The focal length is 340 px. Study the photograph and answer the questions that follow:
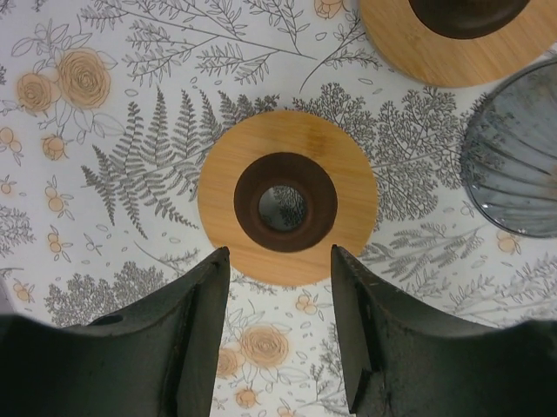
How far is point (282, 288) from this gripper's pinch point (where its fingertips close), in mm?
114

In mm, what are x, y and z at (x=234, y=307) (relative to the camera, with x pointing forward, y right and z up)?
(266, -38, -77)

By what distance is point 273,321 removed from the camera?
10.41 inches

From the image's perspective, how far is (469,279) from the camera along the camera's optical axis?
23.5 cm

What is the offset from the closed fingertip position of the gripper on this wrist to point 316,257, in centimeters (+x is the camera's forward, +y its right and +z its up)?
(8.4, 2.4, -1.3)

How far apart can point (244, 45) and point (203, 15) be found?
0.107ft

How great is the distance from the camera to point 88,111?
9.50 inches

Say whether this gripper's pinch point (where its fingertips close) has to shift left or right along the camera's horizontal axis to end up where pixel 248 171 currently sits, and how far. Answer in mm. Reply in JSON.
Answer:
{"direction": "left", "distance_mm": 21}

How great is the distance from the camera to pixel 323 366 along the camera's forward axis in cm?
26.9

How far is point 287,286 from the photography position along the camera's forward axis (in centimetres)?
25.5

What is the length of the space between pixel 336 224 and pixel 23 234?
0.253m

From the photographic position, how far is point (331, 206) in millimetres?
220

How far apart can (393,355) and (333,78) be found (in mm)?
186

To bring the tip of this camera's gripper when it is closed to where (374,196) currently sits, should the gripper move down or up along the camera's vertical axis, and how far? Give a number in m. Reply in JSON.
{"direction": "up", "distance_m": 0.028}

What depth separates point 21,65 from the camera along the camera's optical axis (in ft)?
0.785

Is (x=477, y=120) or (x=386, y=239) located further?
(x=386, y=239)

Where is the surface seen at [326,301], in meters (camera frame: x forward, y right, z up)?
(0.254, 0.032, -0.068)

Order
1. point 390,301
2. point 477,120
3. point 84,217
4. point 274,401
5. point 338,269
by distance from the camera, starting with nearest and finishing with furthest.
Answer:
1. point 390,301
2. point 338,269
3. point 477,120
4. point 84,217
5. point 274,401

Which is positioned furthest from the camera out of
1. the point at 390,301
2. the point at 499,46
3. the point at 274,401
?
the point at 274,401

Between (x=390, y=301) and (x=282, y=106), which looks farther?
(x=282, y=106)

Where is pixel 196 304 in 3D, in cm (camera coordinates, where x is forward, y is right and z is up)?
(9.0, -2.3, -2.5)

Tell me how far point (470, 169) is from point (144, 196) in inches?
8.88

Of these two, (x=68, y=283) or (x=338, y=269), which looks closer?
(x=338, y=269)

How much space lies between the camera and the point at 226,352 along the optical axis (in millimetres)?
278

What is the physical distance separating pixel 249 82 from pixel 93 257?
0.609 ft

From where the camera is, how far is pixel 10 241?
0.917ft

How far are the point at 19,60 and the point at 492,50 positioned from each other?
1.007 ft
